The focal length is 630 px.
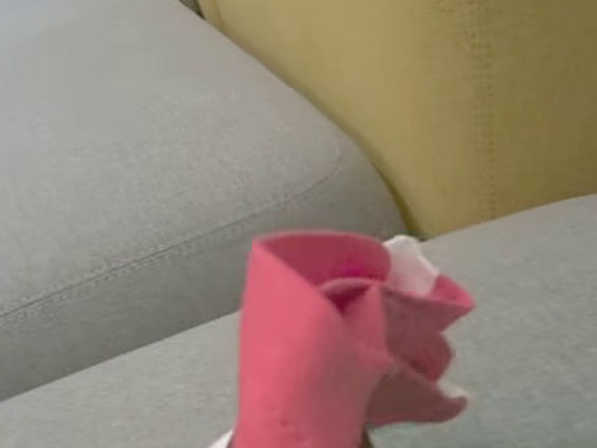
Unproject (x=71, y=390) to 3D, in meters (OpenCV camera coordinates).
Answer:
(-0.105, 0.076, 0.280)

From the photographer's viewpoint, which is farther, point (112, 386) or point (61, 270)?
point (61, 270)

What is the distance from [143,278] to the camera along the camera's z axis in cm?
43.8

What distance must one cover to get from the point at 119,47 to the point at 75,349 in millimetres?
480

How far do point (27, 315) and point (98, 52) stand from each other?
0.456m

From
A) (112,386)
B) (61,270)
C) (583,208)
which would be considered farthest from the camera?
(61,270)

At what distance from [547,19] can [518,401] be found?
0.813 feet

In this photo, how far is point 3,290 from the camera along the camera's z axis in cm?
43.0

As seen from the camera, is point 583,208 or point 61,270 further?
point 61,270

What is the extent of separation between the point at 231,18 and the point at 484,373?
1.055 metres

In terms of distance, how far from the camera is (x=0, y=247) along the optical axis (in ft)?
1.492

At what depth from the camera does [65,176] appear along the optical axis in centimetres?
51.1

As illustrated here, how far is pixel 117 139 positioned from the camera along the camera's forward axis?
1.809ft

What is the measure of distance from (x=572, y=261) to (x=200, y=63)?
50.9 centimetres

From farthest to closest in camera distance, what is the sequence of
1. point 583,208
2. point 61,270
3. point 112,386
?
point 61,270
point 583,208
point 112,386

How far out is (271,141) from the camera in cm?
51.2

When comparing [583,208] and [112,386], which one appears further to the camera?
[583,208]

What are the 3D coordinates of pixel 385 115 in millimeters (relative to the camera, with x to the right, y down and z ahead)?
(65, -79, 499)

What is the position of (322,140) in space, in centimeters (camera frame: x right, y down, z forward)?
(1.9, -6.3, 51.6)

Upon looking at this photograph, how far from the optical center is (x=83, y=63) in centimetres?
77.5

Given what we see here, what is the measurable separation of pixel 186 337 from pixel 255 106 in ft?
1.027

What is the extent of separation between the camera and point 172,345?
0.976 feet

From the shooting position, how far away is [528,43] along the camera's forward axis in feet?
1.255
